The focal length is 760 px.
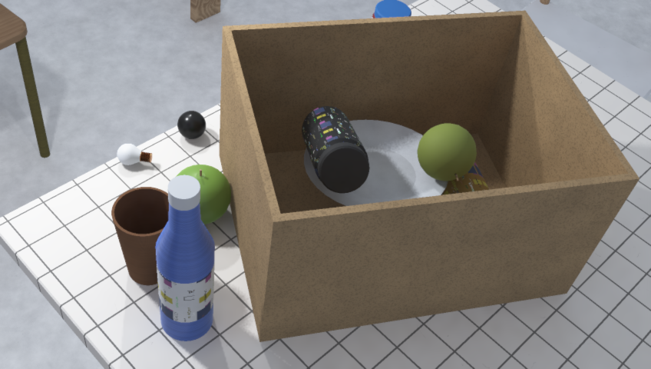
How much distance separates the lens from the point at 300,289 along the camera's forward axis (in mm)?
815

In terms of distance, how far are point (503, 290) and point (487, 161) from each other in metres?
0.249

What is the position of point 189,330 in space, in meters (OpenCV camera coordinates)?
(-0.152, 0.163, 0.851)

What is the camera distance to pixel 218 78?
8.420 ft

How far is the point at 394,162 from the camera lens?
39.24 inches

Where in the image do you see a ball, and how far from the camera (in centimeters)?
(191,124), 105.0 centimeters

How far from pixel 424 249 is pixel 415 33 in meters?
0.306

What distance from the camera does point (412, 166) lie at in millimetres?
994

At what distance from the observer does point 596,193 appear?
2.679 ft

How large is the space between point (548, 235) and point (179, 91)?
6.016 ft

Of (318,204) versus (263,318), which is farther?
(318,204)

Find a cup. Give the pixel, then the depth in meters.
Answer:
(143, 219), 0.898 meters

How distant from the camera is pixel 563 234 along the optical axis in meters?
0.863

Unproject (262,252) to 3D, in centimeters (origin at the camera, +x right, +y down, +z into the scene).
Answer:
(-6.6, 7.1, 79.5)

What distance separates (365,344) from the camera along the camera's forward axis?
892 mm

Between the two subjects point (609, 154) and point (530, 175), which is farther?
point (530, 175)

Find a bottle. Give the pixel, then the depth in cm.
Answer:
(185, 264), 76.2 cm

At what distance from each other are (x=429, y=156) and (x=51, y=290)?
0.472 meters

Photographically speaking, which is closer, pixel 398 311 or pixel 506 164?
pixel 398 311

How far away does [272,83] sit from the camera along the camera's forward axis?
97.8cm

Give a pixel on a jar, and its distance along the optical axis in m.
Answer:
[335,150], 0.838 m
